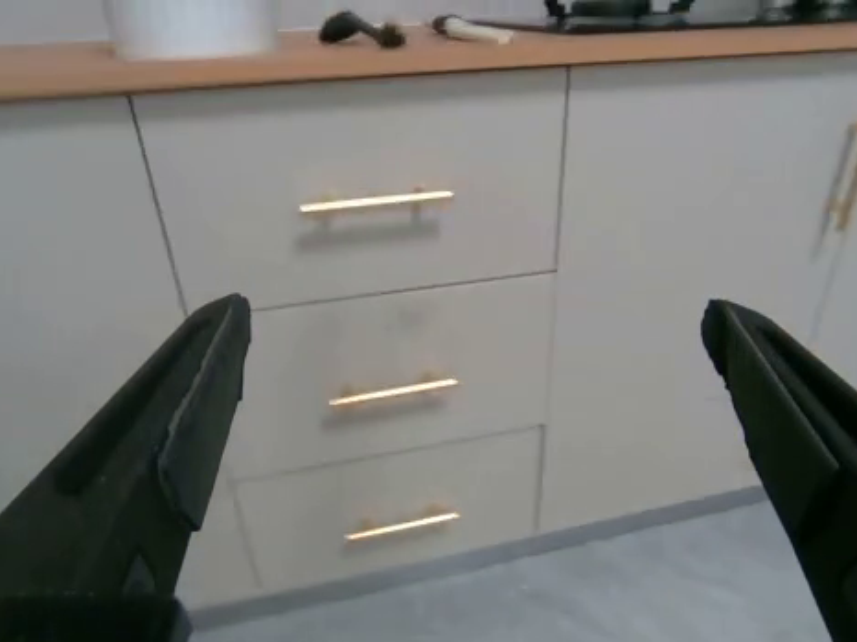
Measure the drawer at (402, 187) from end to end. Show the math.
Real size ~ 38.8 cm
Edges: (160, 204), (558, 177)
Size in the image = sqrt((558 - 160)**2 + (204 - 177)**2) = 399 px
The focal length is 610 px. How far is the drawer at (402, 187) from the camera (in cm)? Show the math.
Distance = focal length * real size / size in the image = 610 * 38.8 / 399 = 59.3 cm
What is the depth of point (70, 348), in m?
0.589
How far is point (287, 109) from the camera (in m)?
0.531
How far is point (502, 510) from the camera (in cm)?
84.6
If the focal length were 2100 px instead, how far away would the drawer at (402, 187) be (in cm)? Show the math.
Distance = focal length * real size / size in the image = 2100 * 38.8 / 399 = 204.2 cm
